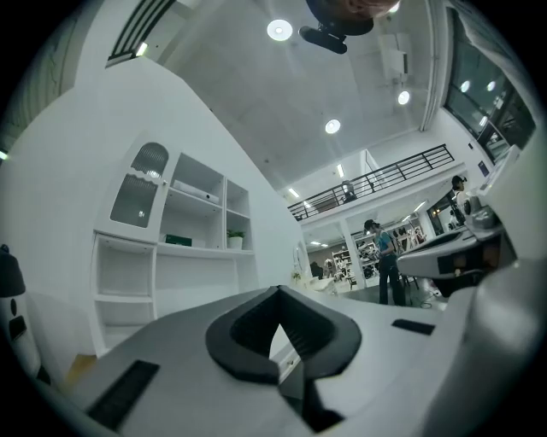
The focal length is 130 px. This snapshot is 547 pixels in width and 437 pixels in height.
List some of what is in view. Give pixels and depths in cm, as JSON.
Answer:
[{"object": "green pack", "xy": [179, 241], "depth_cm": 63.8}]

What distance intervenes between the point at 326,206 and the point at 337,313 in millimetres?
4885

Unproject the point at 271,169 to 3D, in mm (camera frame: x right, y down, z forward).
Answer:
(-163, -2048, 4896)

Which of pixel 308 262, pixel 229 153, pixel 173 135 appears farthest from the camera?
pixel 308 262

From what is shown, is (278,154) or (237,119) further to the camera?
(278,154)

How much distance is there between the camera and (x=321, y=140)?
153.65 inches

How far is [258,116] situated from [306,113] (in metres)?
1.473

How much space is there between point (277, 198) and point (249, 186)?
0.831m

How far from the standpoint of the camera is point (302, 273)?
1897 millimetres

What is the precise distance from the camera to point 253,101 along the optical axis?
2.919m

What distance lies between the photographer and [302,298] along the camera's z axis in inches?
3.24

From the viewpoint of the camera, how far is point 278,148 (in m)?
4.178

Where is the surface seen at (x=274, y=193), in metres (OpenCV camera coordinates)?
(-0.014, -0.545, 2.498)

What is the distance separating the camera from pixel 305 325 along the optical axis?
7.0cm

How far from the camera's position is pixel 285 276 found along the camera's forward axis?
66.72 inches

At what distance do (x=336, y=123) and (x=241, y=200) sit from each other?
4358 mm

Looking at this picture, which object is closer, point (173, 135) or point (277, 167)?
point (173, 135)

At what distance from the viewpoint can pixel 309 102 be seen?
2962mm
